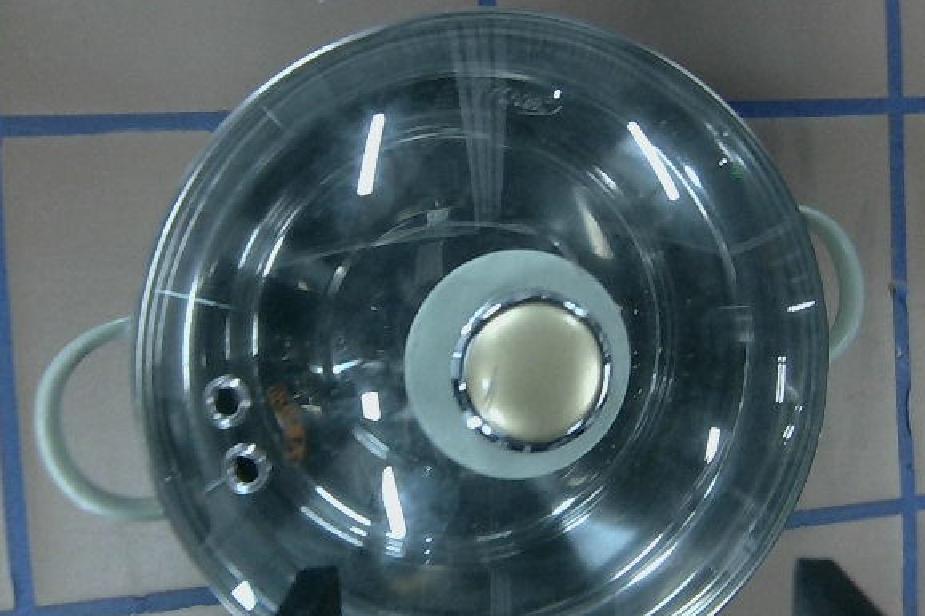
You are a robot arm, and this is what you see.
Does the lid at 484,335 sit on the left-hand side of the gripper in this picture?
yes

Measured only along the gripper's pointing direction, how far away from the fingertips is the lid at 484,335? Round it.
4 centimeters from the fingertips.

